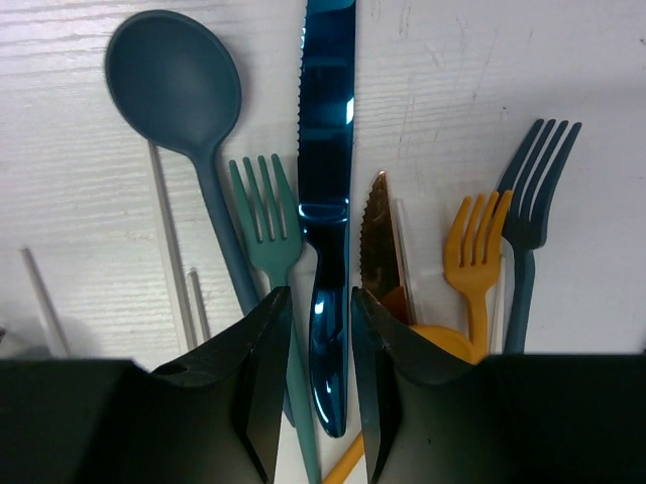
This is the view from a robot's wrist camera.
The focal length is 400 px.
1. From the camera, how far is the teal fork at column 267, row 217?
approx. 152 millimeters
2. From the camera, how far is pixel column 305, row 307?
approx. 168 millimeters
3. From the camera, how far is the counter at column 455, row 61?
approx. 138 millimeters
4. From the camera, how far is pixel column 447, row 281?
approx. 167 millimeters
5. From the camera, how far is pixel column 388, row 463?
approx. 70 millimeters
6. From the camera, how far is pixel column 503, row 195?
approx. 153 millimeters
